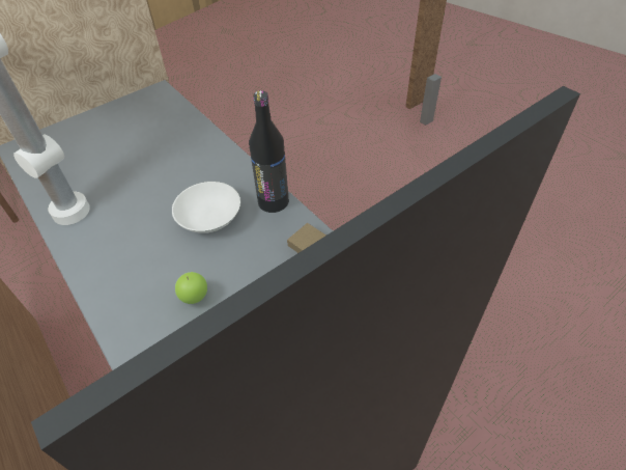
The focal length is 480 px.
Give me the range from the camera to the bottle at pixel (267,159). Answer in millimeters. 1017 millimetres
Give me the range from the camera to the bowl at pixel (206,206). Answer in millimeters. 1156 millimetres
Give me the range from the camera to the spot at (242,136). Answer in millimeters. 2535 millimetres
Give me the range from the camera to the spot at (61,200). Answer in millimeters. 1095 millimetres
